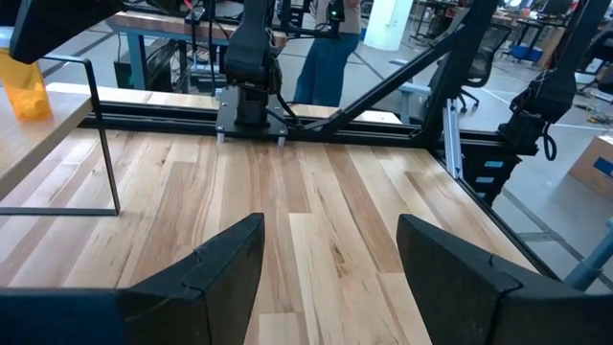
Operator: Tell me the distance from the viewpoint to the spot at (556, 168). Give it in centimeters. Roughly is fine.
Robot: Somewhere near 285 centimeters.
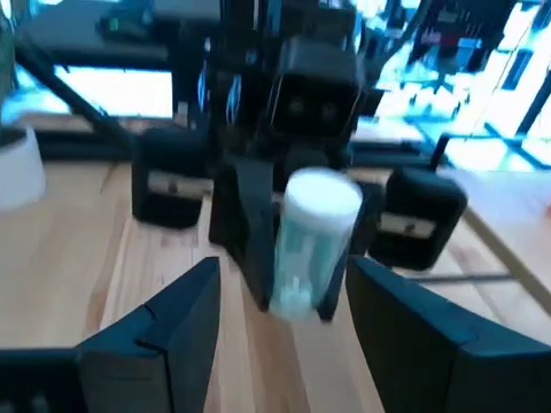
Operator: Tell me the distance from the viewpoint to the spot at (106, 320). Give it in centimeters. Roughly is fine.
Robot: Somewhere near 33 centimeters.
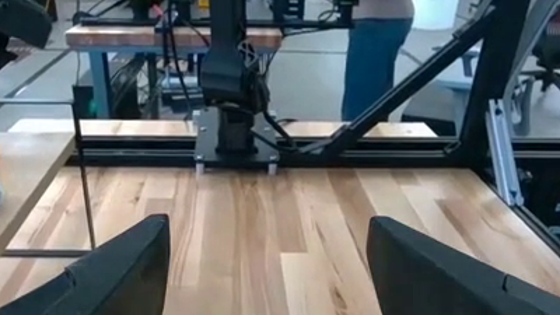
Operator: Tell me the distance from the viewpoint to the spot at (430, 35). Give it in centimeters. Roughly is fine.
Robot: Somewhere near 478 centimeters.
